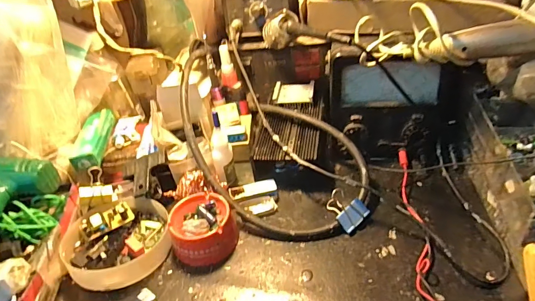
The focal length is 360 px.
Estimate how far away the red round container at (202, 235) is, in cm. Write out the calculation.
Opposite edges: (203, 192), (203, 267)
Real size ~ 9.8 cm
Apparent size = 267 - 192 = 75 px
Distance = focal length * real size / apparent size = 360 * 9.8 / 75 = 47.0 cm
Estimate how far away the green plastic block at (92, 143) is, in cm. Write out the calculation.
Opposite edges: (104, 108), (82, 170)
Real size ~ 10.4 cm
Apparent size = sqrt((104 - 82)**2 + (170 - 108)**2) = 66 px
Distance = focal length * real size / apparent size = 360 * 10.4 / 66 = 56.7 cm
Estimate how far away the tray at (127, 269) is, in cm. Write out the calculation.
Opposite edges: (61, 261), (168, 214)
Real size ~ 15.4 cm
Apparent size = sqrt((168 - 61)**2 + (261 - 214)**2) = 117 px
Distance = focal length * real size / apparent size = 360 * 15.4 / 117 = 47.4 cm
